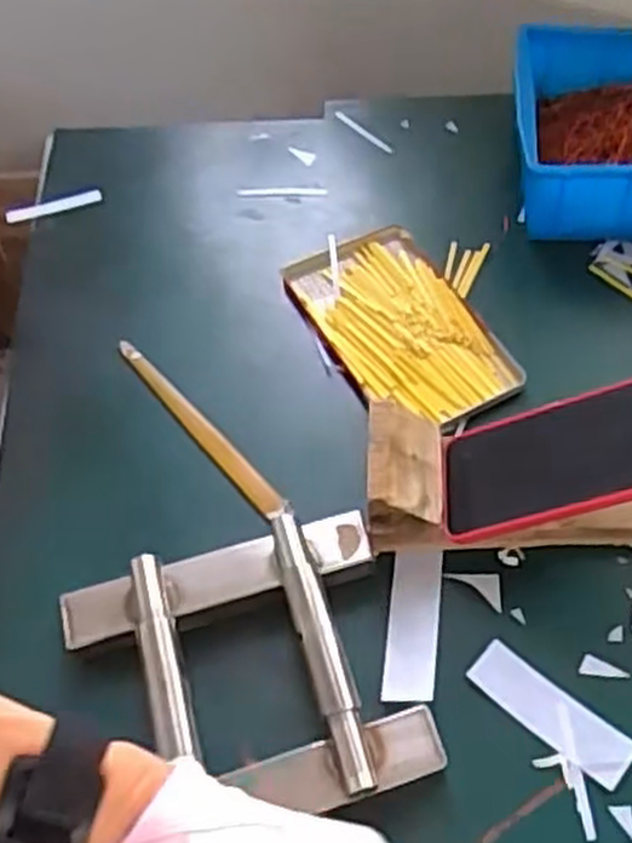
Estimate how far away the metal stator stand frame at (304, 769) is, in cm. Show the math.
Edge pixels: (63, 647), (367, 537)
Real size ≈ 19.4 cm
Apparent size = √((367 - 63)² + (647 - 537)²) = 323 px
Focal length ≈ 910 px
Depth = focal length · real size / apparent size = 910 · 19.4 / 323 = 54.7 cm
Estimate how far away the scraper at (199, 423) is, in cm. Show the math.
Edge pixels: (120, 341), (279, 515)
Real size ≈ 17.4 cm
Apparent size = √((279 - 120)² + (515 - 341)²) = 236 px
Depth = focal length · real size / apparent size = 910 · 17.4 / 236 = 67.1 cm
